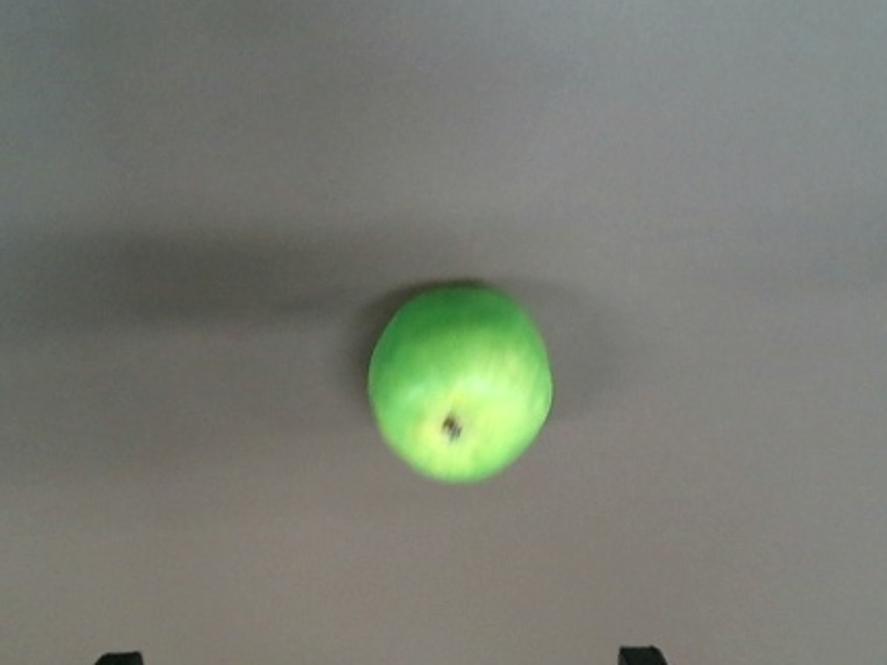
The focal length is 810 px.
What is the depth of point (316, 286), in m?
0.365
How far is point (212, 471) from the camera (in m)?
0.415
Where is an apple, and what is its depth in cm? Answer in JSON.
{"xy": [461, 367], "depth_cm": 32.1}
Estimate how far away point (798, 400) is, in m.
0.401
